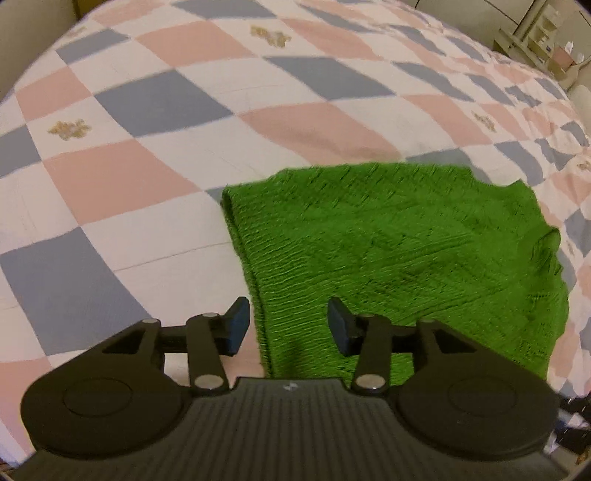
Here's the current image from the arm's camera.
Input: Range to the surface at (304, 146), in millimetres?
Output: 336 millimetres
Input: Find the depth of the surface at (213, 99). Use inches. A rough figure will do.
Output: 13 inches
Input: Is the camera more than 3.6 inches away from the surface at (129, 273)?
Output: Yes
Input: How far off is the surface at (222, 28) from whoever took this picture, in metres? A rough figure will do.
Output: 0.38 metres
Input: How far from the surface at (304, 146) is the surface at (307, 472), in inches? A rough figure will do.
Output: 13 inches
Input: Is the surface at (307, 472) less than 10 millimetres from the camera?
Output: No
